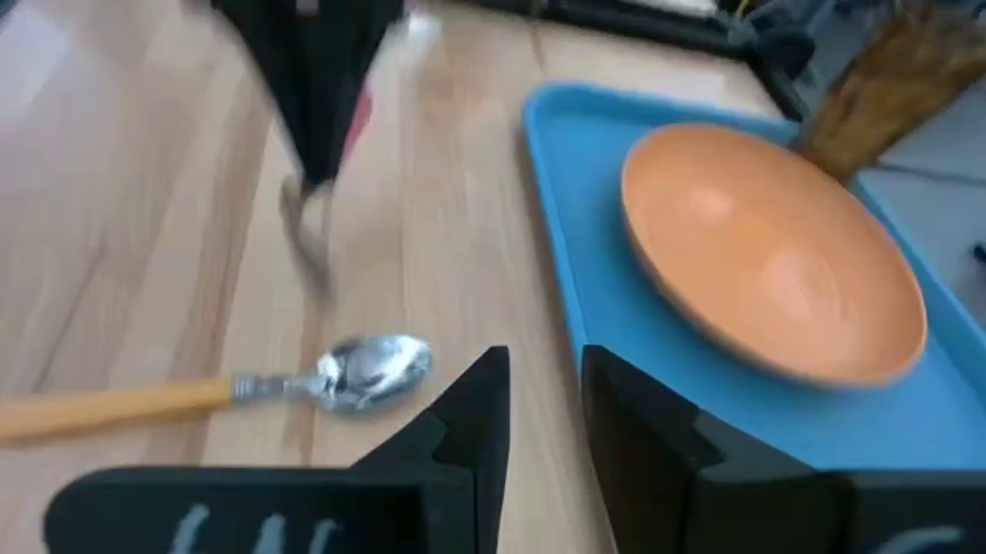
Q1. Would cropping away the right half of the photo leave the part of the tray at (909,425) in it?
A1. no

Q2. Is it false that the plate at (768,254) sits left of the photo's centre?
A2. yes

